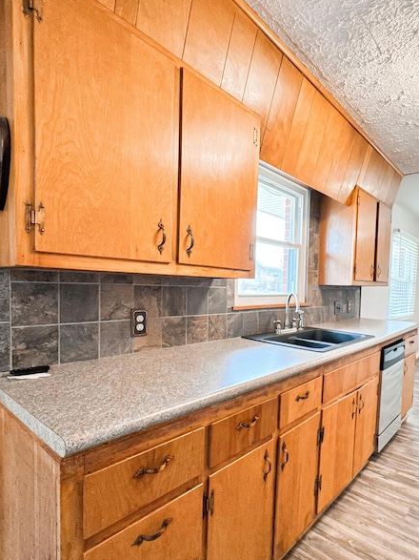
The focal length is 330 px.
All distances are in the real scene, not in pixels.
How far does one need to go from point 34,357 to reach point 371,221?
297 cm

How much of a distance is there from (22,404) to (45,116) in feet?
2.66

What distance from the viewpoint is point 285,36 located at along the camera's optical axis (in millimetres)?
1696

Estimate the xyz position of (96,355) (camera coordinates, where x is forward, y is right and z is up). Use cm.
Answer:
(143, -47, -33)

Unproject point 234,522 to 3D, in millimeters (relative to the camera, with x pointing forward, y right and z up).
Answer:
(1120, 95, -896)

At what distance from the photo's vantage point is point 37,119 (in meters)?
1.02

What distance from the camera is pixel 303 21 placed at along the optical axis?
159 centimetres

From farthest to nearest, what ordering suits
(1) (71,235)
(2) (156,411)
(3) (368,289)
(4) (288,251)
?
(3) (368,289) > (4) (288,251) > (1) (71,235) > (2) (156,411)

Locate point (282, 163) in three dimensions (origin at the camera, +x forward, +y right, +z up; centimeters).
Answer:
(209, 47, 72)

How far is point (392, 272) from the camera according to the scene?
474cm

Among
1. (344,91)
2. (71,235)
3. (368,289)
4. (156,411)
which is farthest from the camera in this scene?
(368,289)

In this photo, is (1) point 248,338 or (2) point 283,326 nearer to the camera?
(1) point 248,338

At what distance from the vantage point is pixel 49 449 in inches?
30.6

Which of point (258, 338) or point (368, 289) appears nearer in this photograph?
point (258, 338)

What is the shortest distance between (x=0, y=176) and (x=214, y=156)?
33.0 inches

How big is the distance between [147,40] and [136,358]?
4.01 feet

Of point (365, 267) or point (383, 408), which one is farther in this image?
point (365, 267)

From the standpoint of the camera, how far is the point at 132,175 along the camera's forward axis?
1.23 meters

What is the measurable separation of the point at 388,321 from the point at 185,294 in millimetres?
2709

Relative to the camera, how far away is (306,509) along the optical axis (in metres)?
1.52

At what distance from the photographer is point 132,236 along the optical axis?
124cm

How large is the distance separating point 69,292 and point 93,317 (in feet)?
0.47

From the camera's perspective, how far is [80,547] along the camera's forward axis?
74cm
